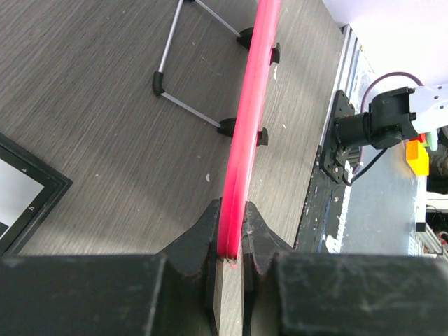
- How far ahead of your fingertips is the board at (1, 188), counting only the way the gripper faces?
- Approximately 1.8 inches
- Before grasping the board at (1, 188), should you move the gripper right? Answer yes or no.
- No
